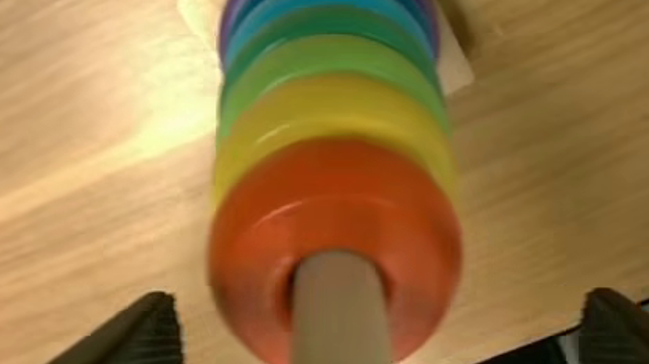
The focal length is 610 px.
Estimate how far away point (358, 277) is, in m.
0.091
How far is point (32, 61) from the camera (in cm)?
24.4
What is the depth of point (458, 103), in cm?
26.3
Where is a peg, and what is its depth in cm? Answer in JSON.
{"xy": [340, 338], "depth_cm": 8.0}
